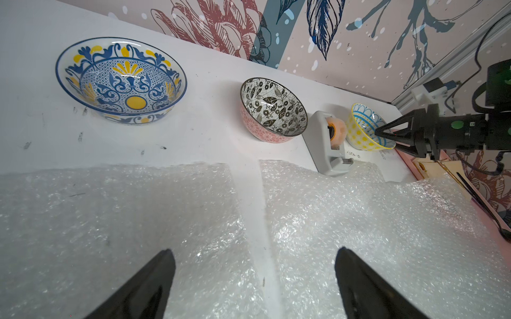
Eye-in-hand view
**Question:** In the wrist camera, up or down from the end effector centerline, how far is the blue-and-yellow bowl at [119, 75]?
Options: up 7 cm | down 7 cm
**Answer:** up 7 cm

**Question:** Where is the round yellow-rimmed bowl at [366, 121] left-right relative to the gripper fingers, and how far?
Options: right 26 cm | left 26 cm
**Answer:** right 26 cm

**Question:** For the blue-and-yellow bowl at [119, 75], what's the left/right correction for the gripper?
Options: left 18 cm | right 18 cm
**Answer:** left 18 cm

**Question:** Along the approach direction, how far is the round yellow-rimmed bowl at [366, 121] past the fingertips?
Options: 62 cm | 205 cm | 113 cm | 34 cm
**Answer:** 34 cm

**Question:** How far in the gripper's pointing direction does the blue-and-yellow bowl at [119, 75] lie beyond the fingertips?
Options: 9 cm | 2 cm | 19 cm | 4 cm
**Answer:** 19 cm

